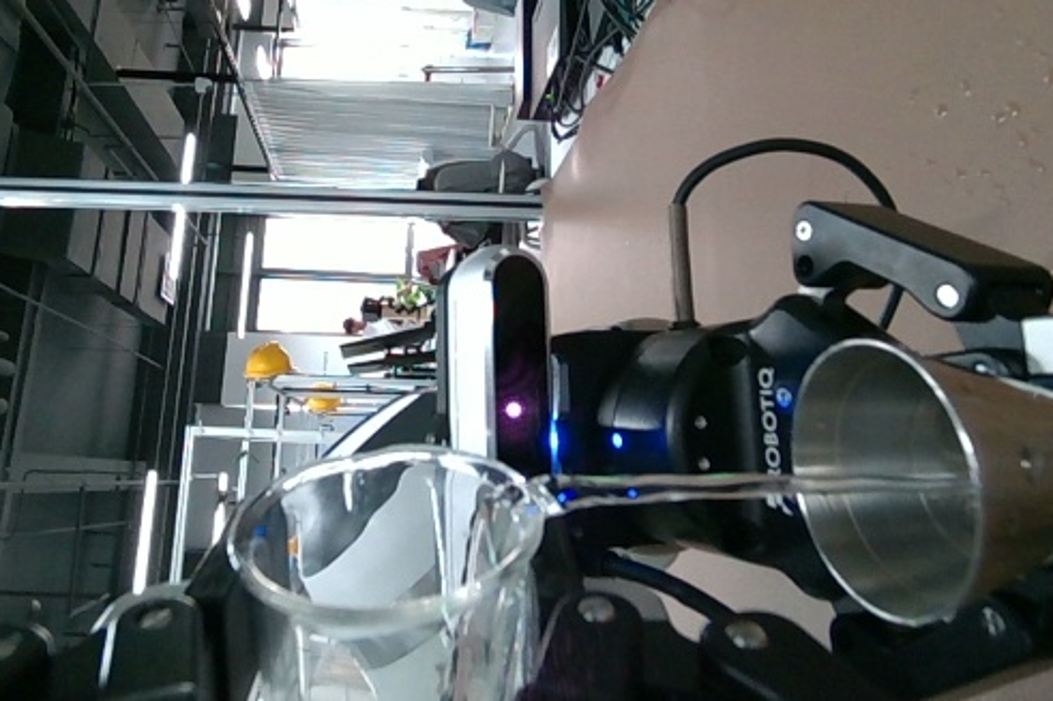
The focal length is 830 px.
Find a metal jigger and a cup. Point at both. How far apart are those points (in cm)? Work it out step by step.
Metal jigger: at (886, 410), depth: about 19.8 cm
Cup: at (387, 560), depth: about 16.1 cm
Offset in the image plane: about 11.9 cm
Depth offset = 19.8 - 16.1 = 3.7 cm
Distance = sqrt(offset in the image plane^2 + depth offset^2) = sqrt(11.9^2 + 3.7^2) = 12.5 cm
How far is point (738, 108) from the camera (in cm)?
62.2
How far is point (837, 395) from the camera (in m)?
0.207
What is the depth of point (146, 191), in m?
1.401
